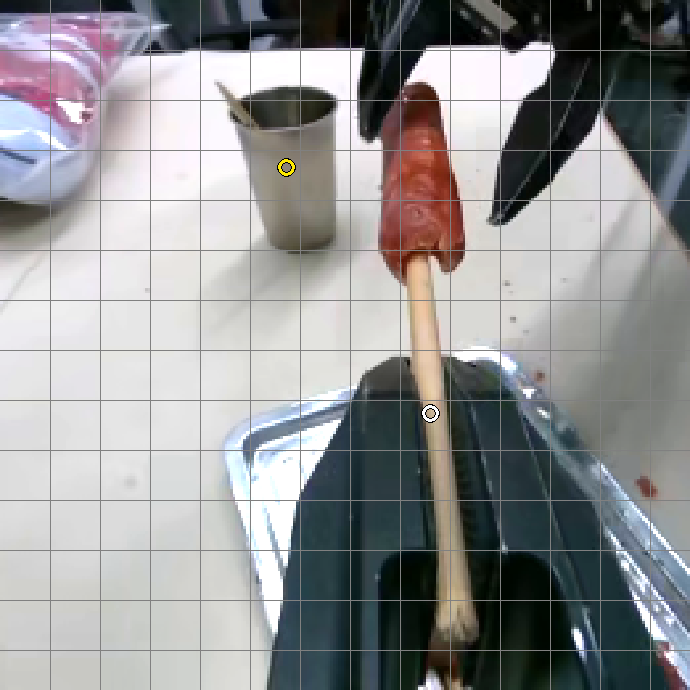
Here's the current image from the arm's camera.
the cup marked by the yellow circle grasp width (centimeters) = 5
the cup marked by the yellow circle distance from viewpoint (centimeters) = 33
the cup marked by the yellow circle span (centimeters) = 10
